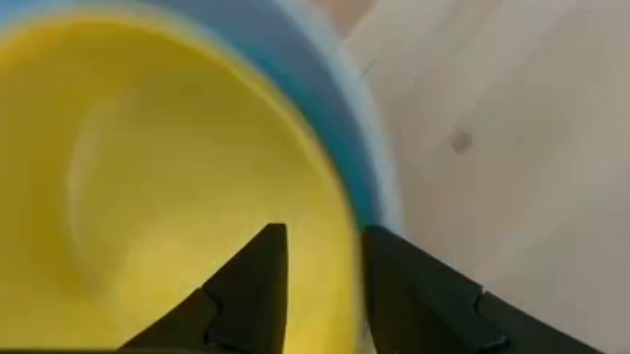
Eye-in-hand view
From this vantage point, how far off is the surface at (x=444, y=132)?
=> 0.163 m.
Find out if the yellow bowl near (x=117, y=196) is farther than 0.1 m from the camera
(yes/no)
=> Yes.
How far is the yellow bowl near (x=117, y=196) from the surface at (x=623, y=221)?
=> 0.166 m.
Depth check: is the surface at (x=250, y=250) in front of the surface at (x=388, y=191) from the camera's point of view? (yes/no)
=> Yes.
